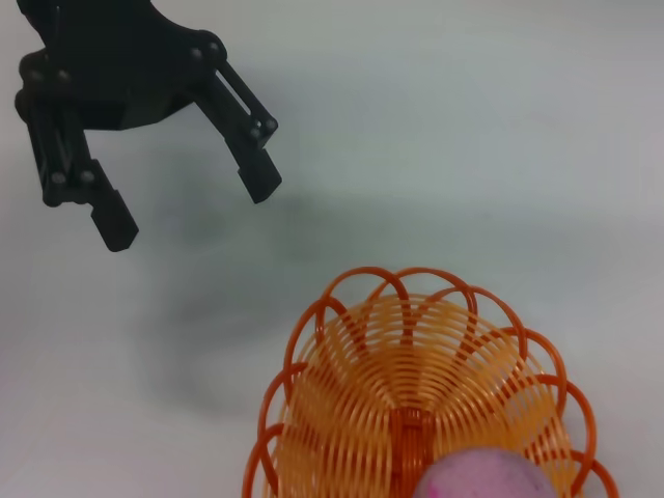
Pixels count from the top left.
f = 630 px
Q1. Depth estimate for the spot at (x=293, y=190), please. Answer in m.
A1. 0.370 m

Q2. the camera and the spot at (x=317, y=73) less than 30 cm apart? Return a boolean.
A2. False

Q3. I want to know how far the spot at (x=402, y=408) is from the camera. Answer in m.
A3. 0.271 m

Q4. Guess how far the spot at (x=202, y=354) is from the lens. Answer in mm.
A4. 294 mm

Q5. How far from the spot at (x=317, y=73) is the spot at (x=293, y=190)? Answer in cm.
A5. 12.3 cm

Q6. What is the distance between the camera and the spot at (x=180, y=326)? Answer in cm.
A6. 30.3 cm

